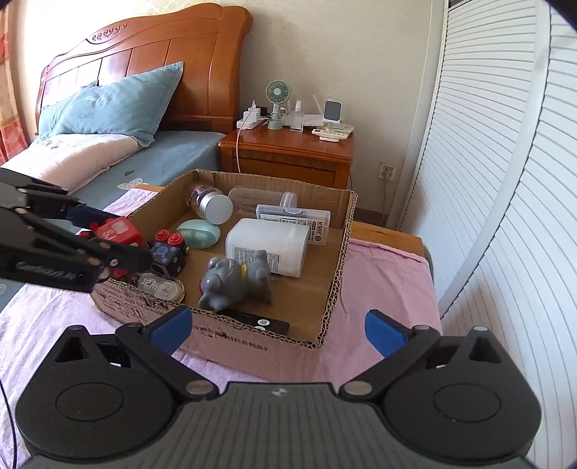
front-most of the surface at (261, 270), the surface at (348, 40)	surface at (261, 270)
camera range to the surface at (444, 384) (meters)	0.051
the surface at (213, 320) depth (meters)	0.176
